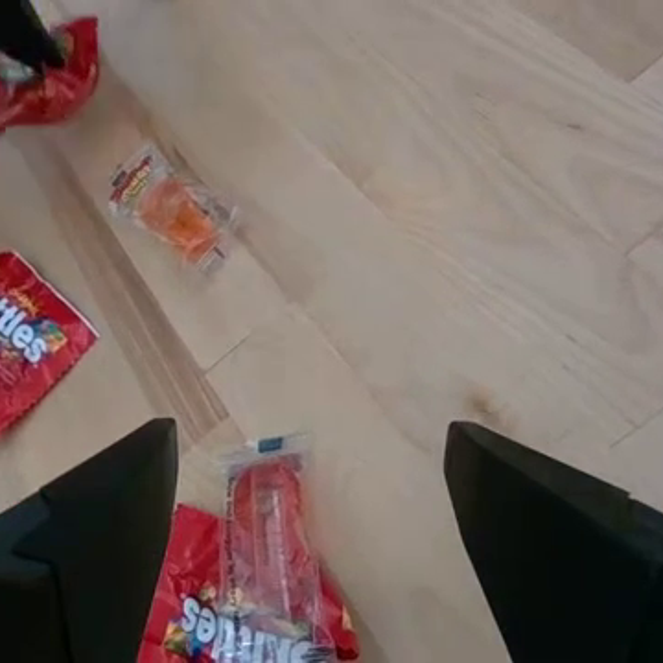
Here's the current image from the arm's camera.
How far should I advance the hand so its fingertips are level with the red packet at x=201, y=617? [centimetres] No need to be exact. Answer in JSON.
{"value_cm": 6}
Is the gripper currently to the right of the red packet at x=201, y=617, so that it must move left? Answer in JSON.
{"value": true}
